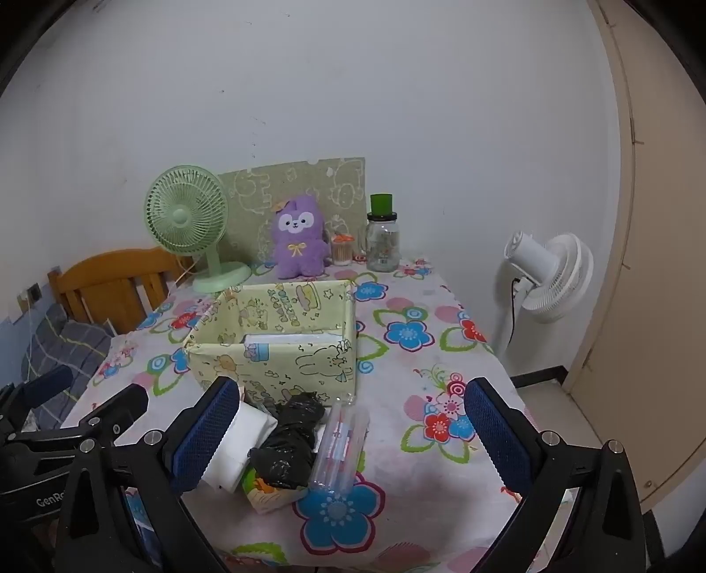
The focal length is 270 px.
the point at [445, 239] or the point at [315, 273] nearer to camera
The point at [315, 273]
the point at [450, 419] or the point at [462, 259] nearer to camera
The point at [450, 419]
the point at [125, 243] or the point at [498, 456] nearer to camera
The point at [498, 456]
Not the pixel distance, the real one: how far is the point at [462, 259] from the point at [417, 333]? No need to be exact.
Approximately 48 cm
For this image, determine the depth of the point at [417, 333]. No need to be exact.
Approximately 43 cm
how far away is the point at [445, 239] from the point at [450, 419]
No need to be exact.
Approximately 61 cm
